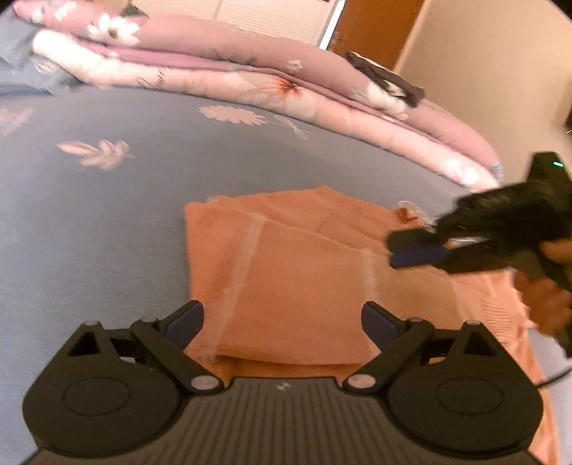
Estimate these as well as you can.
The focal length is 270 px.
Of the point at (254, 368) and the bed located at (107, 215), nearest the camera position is the point at (254, 368).
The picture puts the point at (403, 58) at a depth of 205.8 cm.
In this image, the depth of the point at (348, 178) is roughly 44.8 cm.
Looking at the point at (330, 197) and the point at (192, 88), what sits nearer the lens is the point at (330, 197).
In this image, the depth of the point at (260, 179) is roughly 34.8 cm.
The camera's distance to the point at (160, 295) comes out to 18.5 cm.
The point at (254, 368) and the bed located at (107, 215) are 19.7 cm apart.
